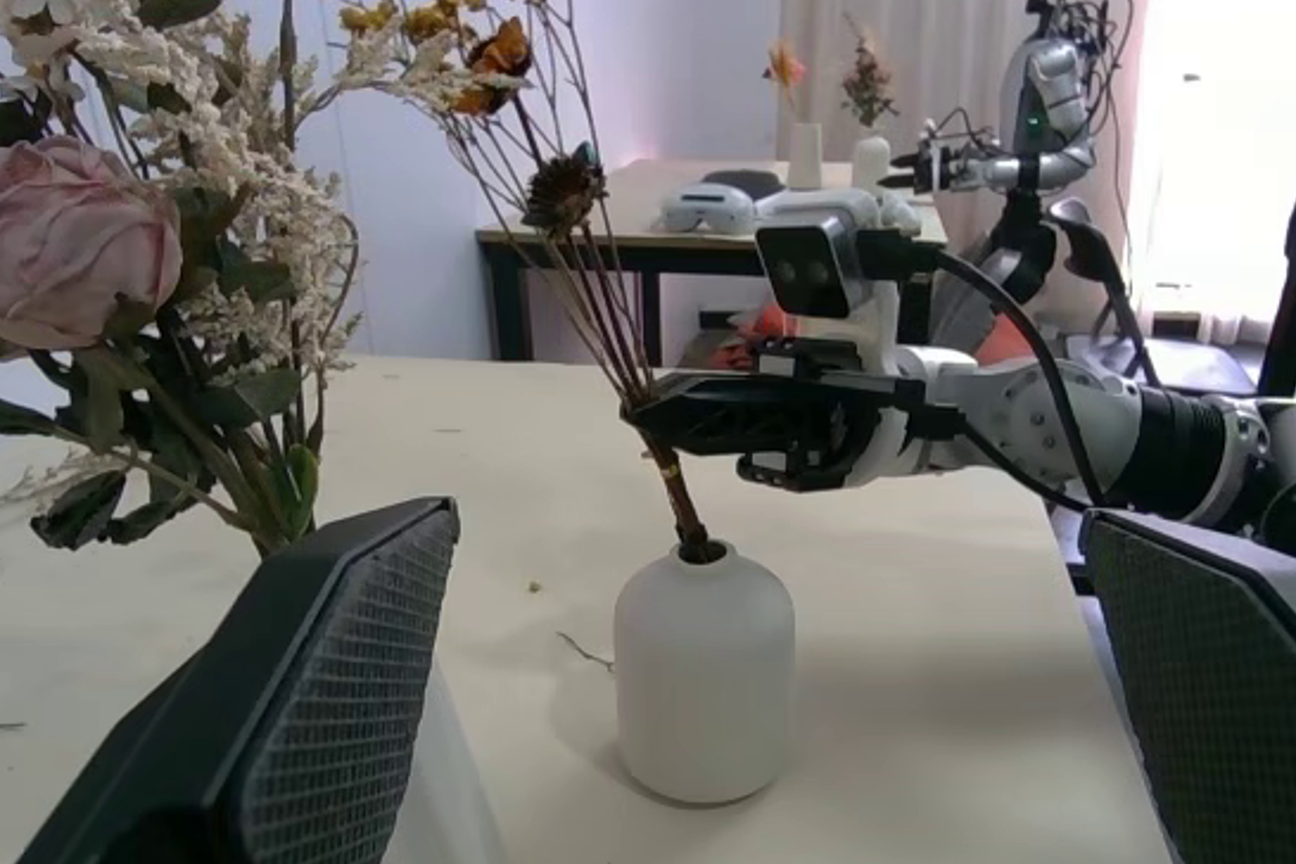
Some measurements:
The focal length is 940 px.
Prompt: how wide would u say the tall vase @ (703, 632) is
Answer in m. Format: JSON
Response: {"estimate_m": 0.068}

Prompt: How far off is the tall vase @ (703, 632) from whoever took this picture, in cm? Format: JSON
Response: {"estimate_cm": 34.2}

